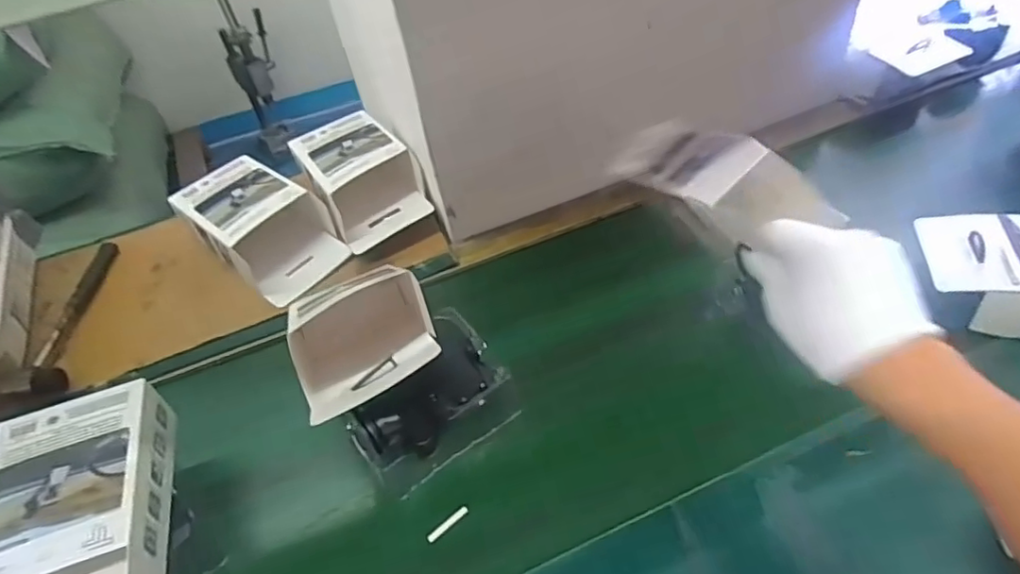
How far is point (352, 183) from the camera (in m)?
0.85
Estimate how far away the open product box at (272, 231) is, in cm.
85.6
